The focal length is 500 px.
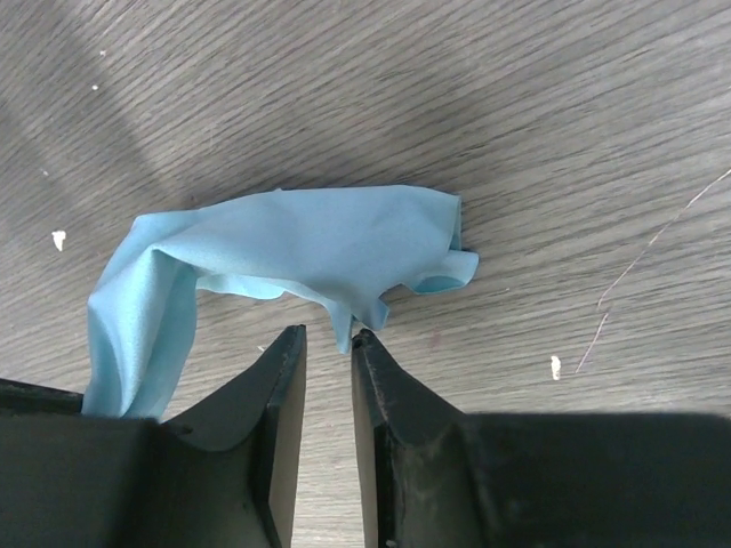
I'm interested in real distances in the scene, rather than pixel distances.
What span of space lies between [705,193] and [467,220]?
0.172 feet

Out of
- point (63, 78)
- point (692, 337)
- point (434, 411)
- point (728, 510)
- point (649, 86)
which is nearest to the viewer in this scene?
point (728, 510)

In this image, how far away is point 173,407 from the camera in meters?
0.211

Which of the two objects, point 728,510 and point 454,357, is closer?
point 728,510

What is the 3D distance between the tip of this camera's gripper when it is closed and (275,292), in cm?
2.4

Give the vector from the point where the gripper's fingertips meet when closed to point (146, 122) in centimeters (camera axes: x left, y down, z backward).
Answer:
(5.6, -6.7, -0.2)

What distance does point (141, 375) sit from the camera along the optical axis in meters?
0.125

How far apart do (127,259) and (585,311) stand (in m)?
0.121

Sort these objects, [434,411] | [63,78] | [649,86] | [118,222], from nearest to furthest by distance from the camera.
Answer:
1. [434,411]
2. [649,86]
3. [63,78]
4. [118,222]

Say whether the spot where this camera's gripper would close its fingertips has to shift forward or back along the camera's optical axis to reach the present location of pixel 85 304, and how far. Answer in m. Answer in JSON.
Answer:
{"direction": "forward", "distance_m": 0.050}

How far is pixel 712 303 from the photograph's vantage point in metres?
0.124

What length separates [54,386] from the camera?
0.235 metres

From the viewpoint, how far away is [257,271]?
12.0 centimetres

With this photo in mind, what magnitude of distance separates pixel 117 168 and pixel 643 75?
0.153 metres

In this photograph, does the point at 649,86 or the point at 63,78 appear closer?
the point at 649,86

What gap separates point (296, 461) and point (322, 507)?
0.360 feet

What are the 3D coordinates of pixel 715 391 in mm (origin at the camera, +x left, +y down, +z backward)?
(-91, 31, -133)

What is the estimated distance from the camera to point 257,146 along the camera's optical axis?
0.142 m

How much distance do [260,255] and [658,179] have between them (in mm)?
94

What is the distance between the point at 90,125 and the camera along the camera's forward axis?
157 mm

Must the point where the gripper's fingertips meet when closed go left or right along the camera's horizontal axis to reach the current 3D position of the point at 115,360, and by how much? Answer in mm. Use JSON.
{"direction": "left", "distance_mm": 53}

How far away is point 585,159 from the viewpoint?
11.8 cm

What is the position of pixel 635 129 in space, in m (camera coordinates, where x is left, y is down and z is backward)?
(-0.059, -0.032, -0.112)

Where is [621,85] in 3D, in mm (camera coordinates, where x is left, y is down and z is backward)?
(-55, -41, -110)

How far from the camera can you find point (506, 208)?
0.423 ft

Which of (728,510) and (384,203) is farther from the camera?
(384,203)

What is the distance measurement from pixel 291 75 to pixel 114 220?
0.089 m
